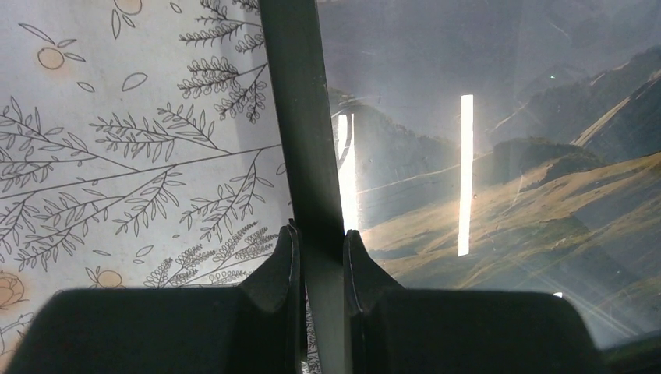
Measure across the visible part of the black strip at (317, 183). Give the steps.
Real size ≈ 2.2 cm
Edges: (290, 188), (338, 181)
Size in pixels = sqrt((338 - 290)^2 + (188 - 181)^2) = 49 px
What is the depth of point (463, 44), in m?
0.15
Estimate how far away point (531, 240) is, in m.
0.19
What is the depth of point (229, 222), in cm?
16.0
